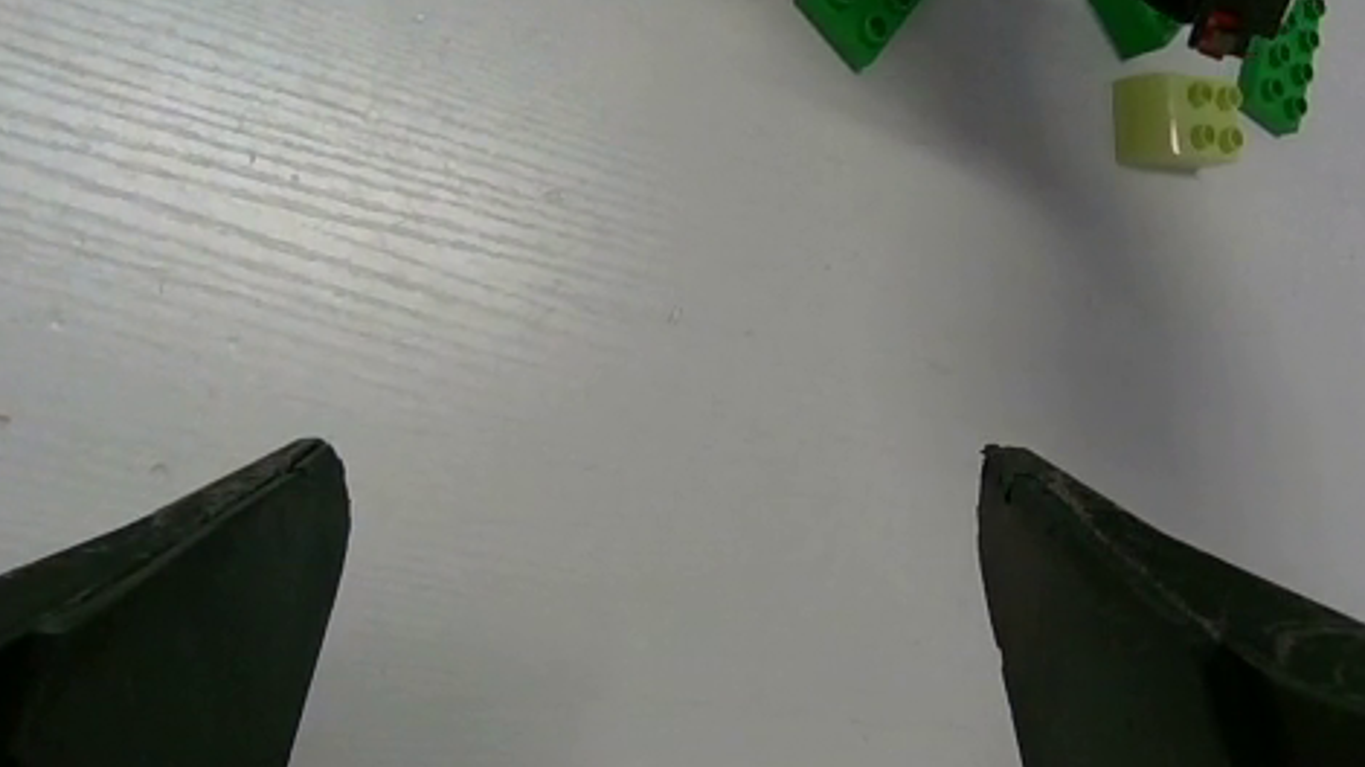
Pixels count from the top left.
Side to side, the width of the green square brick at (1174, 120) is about 3.4 cm.
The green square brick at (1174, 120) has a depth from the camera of 42.2 cm.
